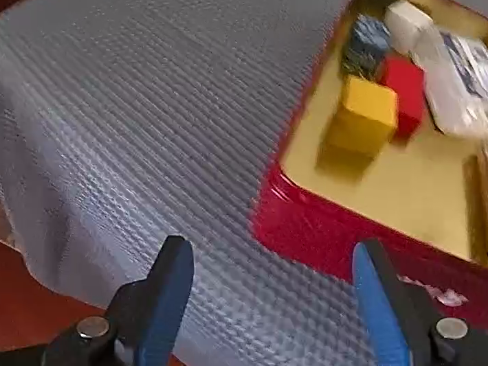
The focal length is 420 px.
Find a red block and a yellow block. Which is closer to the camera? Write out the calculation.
Red block: at (403, 75), depth: about 28.1 cm
Yellow block: at (365, 121), depth: about 22.8 cm
Depths: 22.8 < 28.1
Closer to the camera: yellow block
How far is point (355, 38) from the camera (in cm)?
29.3
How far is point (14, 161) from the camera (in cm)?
30.7
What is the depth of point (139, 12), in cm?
30.0
